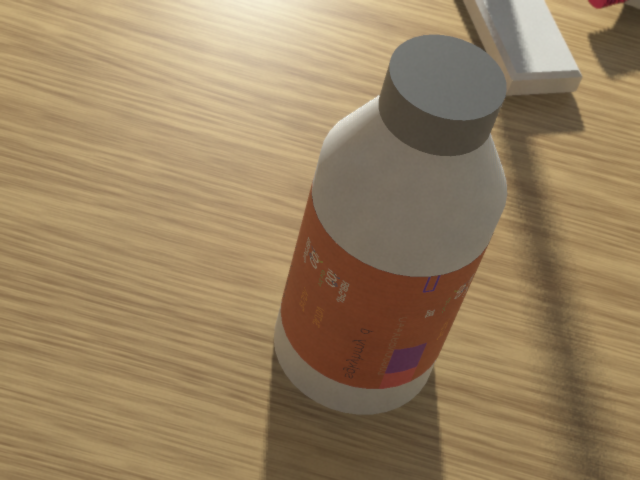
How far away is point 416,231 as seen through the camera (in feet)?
1.07

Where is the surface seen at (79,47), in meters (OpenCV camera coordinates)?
(-0.089, -0.071, 0.470)

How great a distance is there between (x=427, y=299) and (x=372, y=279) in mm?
18

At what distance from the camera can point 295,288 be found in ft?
1.22

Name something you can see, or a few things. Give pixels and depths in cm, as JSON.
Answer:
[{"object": "bottle", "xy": [394, 229], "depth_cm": 32.7}]

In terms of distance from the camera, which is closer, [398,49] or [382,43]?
[398,49]

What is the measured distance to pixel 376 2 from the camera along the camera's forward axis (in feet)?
1.69

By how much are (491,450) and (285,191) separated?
0.12 meters

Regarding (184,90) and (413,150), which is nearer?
(413,150)

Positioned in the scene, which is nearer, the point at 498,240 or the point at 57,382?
the point at 57,382

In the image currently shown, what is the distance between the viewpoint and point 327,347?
1.218ft

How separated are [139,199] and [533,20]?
18.0 centimetres

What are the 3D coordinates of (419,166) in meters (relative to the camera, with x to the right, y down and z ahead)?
(0.025, -0.018, 0.321)

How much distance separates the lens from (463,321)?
1.386 feet

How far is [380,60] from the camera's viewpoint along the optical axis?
0.49 m

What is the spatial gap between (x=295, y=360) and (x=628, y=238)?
14.3 centimetres

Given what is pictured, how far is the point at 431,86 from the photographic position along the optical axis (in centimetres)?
31.4

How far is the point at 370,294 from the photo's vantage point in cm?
34.6
